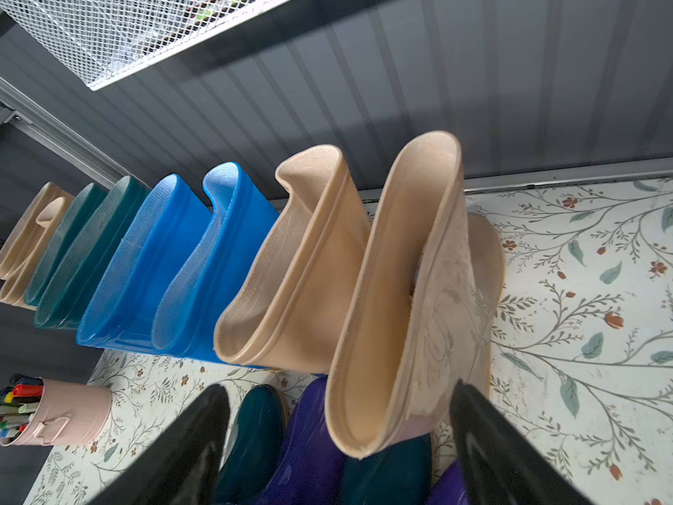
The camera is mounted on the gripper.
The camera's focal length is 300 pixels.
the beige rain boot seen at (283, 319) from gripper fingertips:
10 centimeters
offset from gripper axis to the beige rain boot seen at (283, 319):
4 centimeters to the left, 4 centimeters down
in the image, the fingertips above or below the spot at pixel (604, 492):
above
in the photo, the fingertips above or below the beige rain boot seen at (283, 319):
below
